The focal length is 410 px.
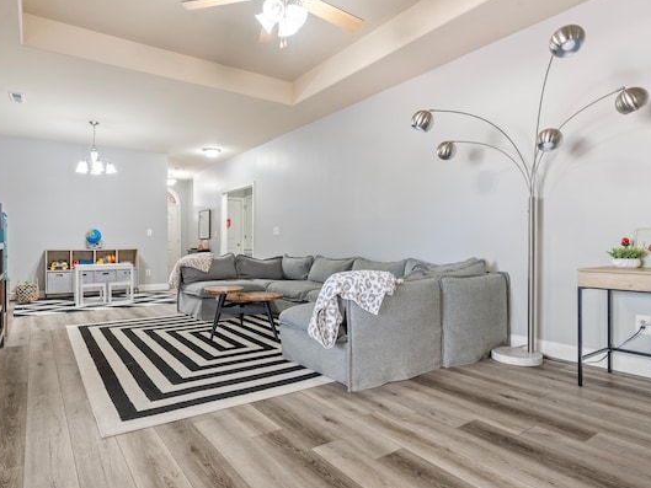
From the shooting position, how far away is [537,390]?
2.69 metres

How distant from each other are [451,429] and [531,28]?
124 inches

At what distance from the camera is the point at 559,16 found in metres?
3.22

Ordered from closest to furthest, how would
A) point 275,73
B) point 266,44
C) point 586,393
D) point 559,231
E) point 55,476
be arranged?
point 55,476 < point 586,393 < point 559,231 < point 266,44 < point 275,73

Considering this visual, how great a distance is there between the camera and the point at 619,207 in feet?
9.78

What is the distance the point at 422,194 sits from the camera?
4.31m

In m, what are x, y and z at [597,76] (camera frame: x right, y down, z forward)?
(1.95, -1.21, 3.06)

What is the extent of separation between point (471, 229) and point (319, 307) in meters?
1.94

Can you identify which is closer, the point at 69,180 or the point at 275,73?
the point at 275,73

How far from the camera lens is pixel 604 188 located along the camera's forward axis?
3.05m

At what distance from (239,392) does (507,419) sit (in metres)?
1.53

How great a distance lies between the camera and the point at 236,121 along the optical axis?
5.72m

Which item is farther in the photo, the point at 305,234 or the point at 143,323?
the point at 305,234

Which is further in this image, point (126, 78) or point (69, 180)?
point (69, 180)

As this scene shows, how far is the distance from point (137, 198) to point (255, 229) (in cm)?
235

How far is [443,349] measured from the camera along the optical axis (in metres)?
3.12

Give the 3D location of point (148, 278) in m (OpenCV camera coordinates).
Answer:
(-3.42, 0.66, 7.74)

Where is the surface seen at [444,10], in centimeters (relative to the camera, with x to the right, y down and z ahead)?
(93, -184, 326)

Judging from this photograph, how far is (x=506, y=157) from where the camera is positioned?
11.9 feet

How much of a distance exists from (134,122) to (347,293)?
4.69 meters

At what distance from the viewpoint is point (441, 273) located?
10.8 feet

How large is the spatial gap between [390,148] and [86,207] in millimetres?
5532

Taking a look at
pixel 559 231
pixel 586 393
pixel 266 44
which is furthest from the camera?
pixel 266 44
